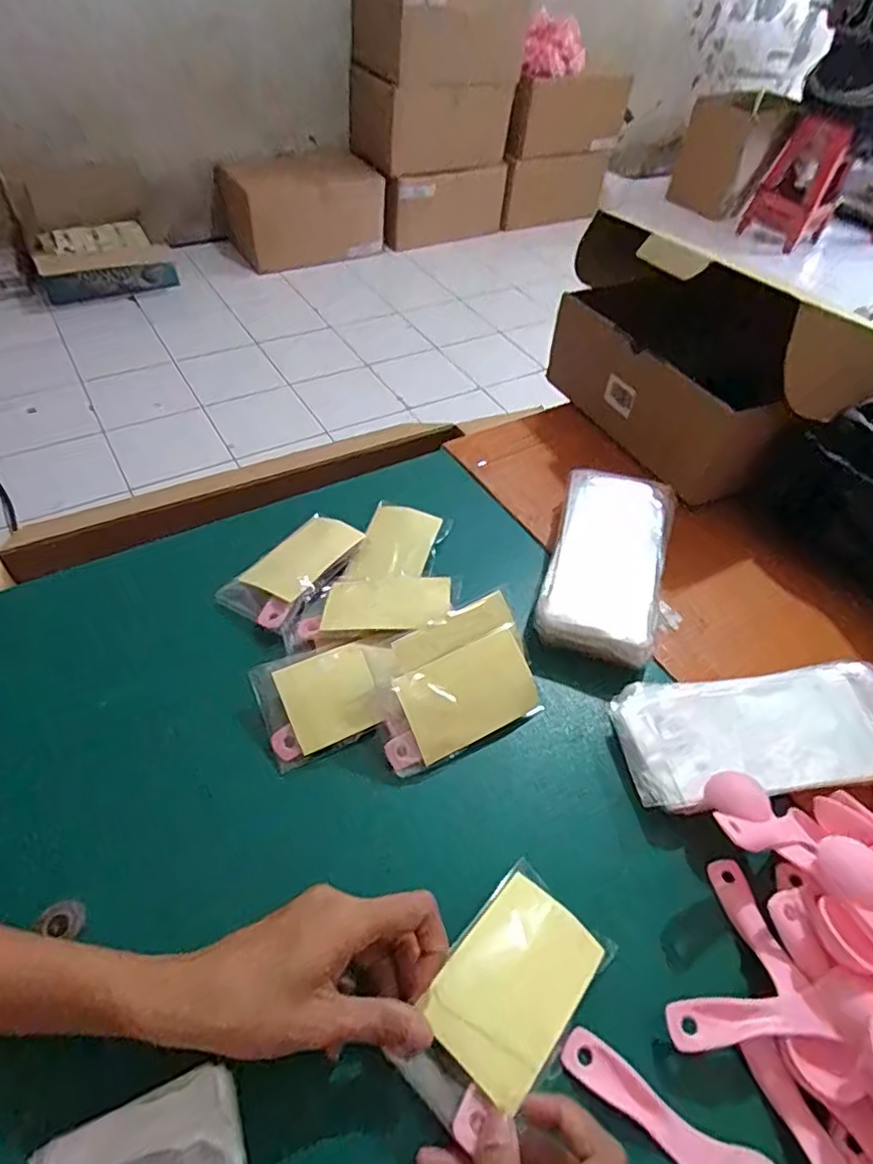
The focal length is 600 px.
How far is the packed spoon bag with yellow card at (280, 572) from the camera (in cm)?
48.0
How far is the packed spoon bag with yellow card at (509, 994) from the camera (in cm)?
30.4
